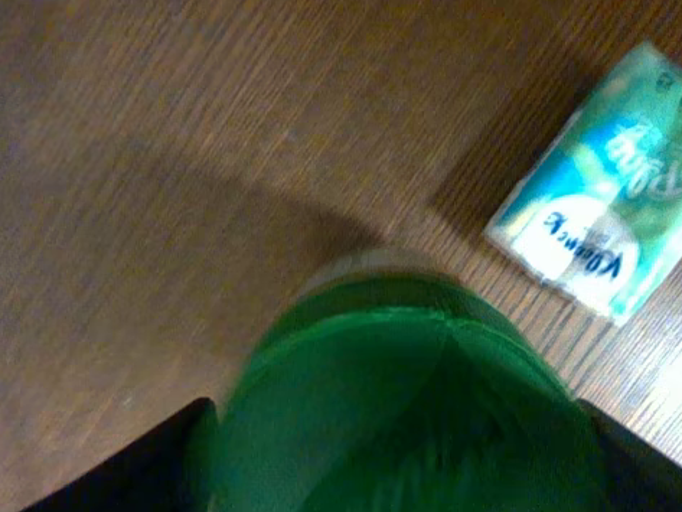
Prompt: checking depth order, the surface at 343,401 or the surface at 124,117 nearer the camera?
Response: surface at 343,401

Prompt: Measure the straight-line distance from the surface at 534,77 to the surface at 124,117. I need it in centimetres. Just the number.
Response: 15.1

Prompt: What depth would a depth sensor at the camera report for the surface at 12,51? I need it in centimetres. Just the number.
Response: 18.4

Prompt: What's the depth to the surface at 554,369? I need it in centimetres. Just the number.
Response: 16.9

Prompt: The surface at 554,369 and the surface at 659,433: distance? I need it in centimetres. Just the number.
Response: 4.7

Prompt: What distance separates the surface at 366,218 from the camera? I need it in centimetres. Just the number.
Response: 17.3

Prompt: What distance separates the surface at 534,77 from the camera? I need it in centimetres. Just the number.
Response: 16.3

